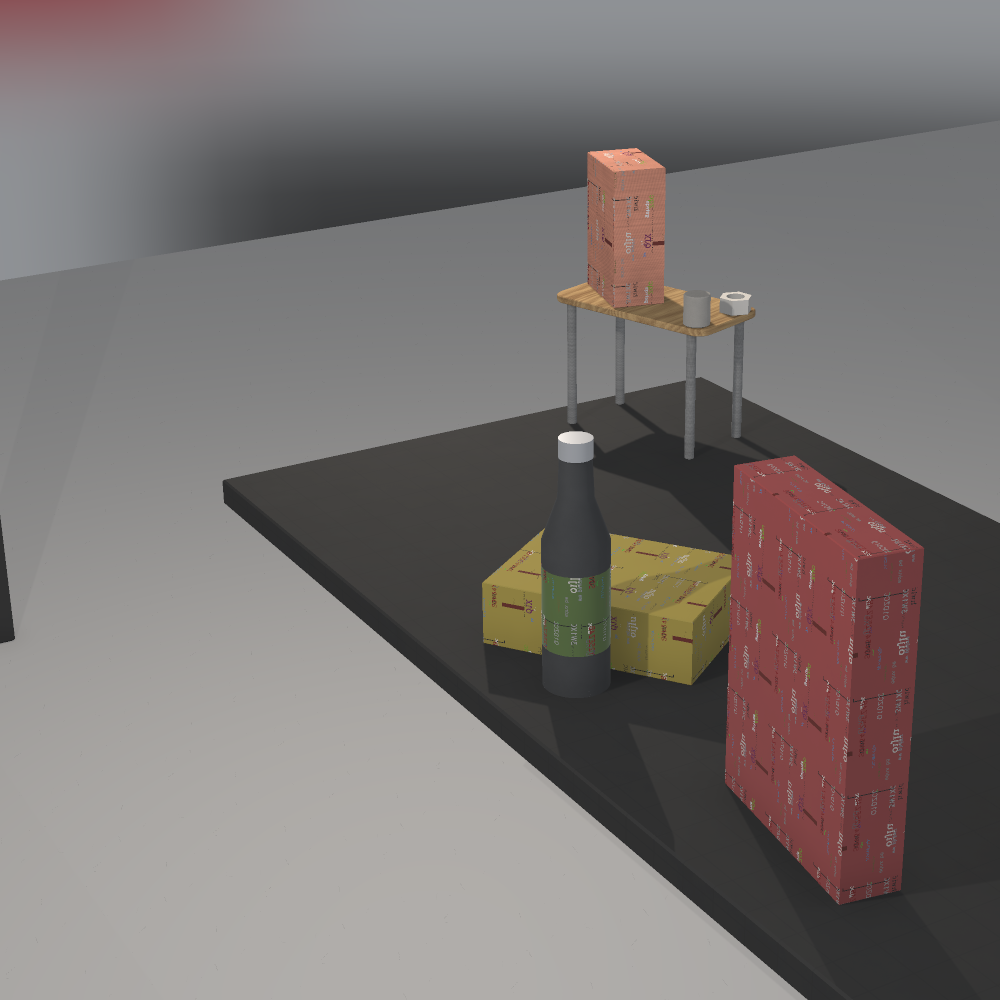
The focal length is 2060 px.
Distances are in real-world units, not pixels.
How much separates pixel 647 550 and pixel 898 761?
50.4cm

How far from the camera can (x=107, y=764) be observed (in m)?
3.403

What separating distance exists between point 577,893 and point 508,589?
4.194 ft

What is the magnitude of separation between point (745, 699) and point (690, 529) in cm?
54.6

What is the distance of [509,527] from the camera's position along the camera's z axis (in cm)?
213.8

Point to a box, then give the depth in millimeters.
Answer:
[646, 606], 1816 millimeters

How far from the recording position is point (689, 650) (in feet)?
5.896

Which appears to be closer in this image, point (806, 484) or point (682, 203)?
point (806, 484)

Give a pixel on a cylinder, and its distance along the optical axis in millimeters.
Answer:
(696, 309), 2232 millimeters

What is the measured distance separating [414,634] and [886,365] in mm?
3464

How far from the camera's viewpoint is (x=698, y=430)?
7.835 feet

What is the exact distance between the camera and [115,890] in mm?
3059

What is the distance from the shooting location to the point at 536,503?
2.195 metres

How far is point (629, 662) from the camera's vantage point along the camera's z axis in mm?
1829

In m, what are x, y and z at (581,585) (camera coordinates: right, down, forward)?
(0.069, 0.073, 1.750)

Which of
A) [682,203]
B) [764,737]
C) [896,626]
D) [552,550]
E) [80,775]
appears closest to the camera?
[896,626]

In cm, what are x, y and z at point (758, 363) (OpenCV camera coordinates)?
(65.3, -34.5, 521.1)

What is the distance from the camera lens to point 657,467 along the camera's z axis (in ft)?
7.494

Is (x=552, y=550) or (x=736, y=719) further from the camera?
(x=552, y=550)
